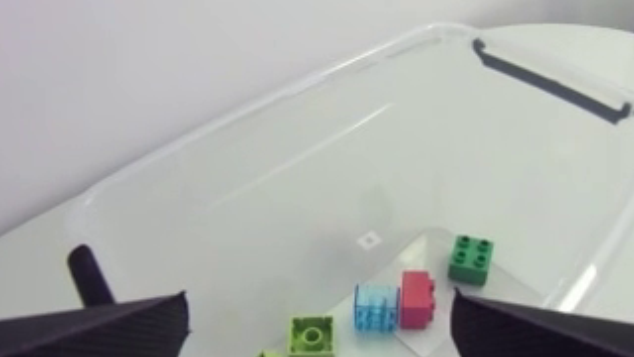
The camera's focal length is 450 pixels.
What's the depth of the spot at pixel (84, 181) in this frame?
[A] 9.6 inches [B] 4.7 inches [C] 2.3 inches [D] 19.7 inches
[D]
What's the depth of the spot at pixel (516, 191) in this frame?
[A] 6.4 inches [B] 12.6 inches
[B]
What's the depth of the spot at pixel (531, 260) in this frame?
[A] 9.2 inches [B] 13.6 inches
[B]
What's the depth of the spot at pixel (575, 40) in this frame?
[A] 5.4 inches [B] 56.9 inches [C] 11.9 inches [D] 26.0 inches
[D]
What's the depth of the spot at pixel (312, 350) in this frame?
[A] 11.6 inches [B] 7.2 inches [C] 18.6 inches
[A]
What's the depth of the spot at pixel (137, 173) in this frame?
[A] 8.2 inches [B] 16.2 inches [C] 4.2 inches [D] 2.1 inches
[A]
